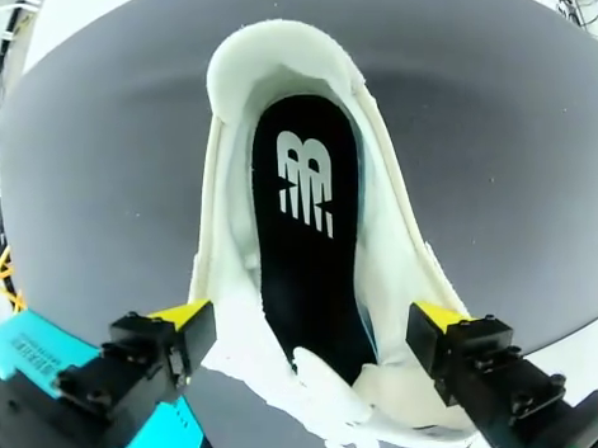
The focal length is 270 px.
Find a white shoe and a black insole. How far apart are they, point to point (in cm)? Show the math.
White shoe: at (315, 260), depth ~ 15.1 cm
Black insole: at (304, 152), depth ~ 14.0 cm
Difference across the image ~ 6.0 cm
Depth difference = 15.1 - 14.0 = 1.1 cm
Distance = sqrt(difference across the image**2 + depth difference**2) = sqrt(6.0**2 + 1.1**2) = 6.1 cm
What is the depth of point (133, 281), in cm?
21.0
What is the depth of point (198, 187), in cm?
19.0
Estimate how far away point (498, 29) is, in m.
0.153
